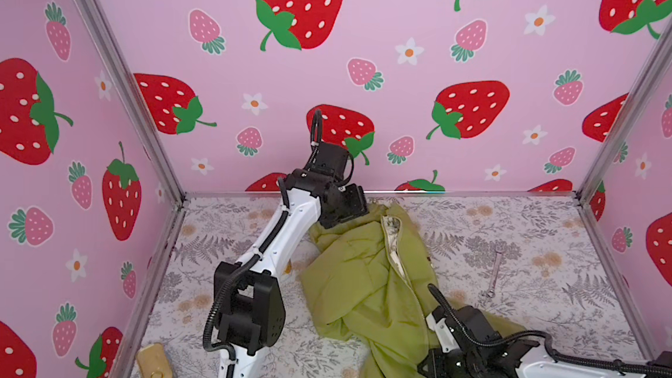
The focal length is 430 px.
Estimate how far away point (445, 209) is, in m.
1.21
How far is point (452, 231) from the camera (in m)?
1.16
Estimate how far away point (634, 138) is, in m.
1.08
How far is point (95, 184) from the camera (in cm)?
90.5
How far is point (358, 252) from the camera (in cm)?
99.3
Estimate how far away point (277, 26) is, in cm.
90.7
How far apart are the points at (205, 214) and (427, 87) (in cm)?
68.8
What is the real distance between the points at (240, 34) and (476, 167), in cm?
69.5
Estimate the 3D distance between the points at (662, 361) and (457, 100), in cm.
74.1
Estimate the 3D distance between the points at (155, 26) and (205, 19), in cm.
10.8
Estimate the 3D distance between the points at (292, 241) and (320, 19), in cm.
51.6
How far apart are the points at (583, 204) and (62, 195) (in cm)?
130.8
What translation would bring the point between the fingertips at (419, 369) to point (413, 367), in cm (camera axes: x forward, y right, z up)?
-0.1, -1.2, 0.5
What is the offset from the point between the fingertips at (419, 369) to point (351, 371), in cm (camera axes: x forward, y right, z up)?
2.1, -14.1, -1.2
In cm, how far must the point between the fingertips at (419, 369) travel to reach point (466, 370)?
14.5
